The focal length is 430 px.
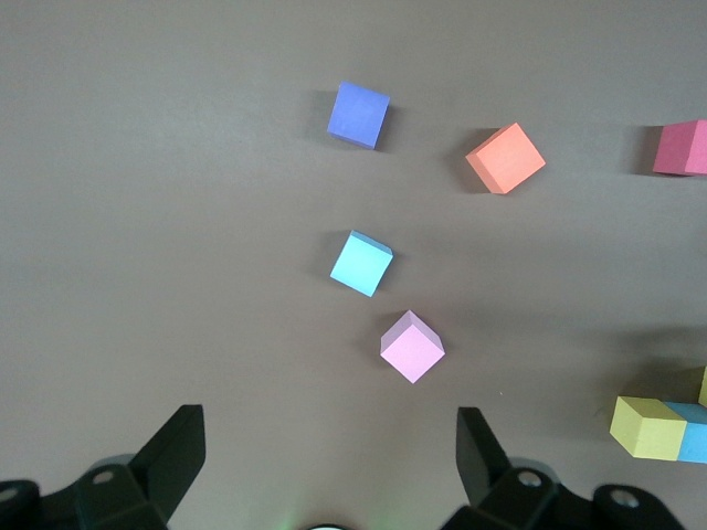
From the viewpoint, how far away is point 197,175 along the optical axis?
0.584 meters

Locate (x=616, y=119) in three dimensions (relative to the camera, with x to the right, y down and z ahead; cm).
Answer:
(34.2, -19.7, 55.8)

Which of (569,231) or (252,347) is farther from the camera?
(252,347)

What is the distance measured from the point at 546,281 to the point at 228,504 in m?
0.609

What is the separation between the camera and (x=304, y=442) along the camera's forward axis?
66.7cm

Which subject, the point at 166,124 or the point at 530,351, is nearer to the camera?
the point at 166,124

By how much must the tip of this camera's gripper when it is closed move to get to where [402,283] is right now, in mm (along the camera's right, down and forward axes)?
(75, -43, 446)

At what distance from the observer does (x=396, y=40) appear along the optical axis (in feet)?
1.783

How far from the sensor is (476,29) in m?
0.539

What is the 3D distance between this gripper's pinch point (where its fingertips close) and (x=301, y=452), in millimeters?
559

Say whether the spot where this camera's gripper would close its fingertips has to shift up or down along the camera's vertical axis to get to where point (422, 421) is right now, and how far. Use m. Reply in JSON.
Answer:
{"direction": "down", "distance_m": 0.170}

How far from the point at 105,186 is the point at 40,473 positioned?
1.587ft

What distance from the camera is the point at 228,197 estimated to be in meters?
0.589

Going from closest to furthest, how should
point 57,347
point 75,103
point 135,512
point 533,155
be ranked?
point 135,512, point 533,155, point 75,103, point 57,347

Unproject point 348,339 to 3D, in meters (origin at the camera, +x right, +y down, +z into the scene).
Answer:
(-0.012, 0.103, 0.630)

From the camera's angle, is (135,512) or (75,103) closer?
(135,512)

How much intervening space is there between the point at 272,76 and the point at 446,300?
0.385m

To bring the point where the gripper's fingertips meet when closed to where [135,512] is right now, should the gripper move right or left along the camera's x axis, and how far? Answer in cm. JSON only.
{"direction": "left", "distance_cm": 3.4}

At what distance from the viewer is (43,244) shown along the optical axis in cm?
60.8

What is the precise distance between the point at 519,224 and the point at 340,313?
0.279 metres

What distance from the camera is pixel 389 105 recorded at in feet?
1.837

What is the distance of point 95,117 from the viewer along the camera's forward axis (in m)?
0.570

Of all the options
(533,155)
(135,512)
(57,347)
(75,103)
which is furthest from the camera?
(57,347)

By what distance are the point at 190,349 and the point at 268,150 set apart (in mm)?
314

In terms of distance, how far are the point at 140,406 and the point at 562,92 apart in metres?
0.756

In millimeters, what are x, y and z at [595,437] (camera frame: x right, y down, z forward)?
(369, 260, 656)

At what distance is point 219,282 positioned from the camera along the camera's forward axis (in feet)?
2.017
